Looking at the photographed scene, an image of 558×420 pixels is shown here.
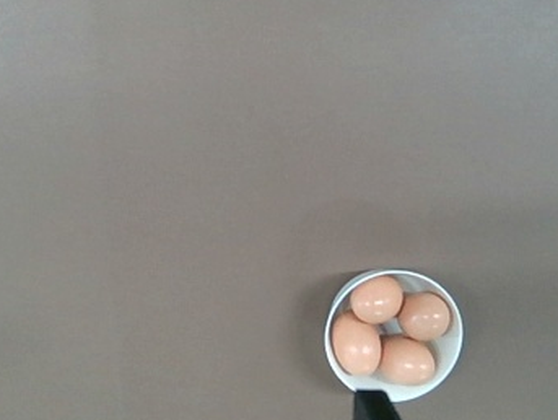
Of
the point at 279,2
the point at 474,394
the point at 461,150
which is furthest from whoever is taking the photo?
the point at 474,394

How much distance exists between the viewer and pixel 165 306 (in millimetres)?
584

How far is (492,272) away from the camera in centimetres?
60.3

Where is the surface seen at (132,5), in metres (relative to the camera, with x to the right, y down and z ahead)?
(-0.128, -0.179, 0.533)

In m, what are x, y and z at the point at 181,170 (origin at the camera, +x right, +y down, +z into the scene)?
(-0.088, -0.036, 0.563)

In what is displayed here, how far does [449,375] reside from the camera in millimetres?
616

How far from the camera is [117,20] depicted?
53.4cm

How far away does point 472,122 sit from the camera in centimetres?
57.7

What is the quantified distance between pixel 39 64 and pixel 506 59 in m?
0.413

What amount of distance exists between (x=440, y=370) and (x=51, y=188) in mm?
381

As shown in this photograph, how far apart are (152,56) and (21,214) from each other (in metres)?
0.187

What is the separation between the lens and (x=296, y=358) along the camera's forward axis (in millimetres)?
603

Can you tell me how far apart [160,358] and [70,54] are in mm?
292

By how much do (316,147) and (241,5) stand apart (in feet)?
0.464

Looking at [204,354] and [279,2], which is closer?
[279,2]

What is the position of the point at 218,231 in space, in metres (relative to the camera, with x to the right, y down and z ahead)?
(-0.056, 0.020, 0.576)

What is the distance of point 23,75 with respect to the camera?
535mm

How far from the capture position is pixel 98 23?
533 millimetres

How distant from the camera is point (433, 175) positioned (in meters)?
0.582

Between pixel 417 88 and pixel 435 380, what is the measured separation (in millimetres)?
256

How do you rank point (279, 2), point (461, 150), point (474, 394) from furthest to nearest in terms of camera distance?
point (474, 394) → point (461, 150) → point (279, 2)

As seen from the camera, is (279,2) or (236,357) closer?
(279,2)
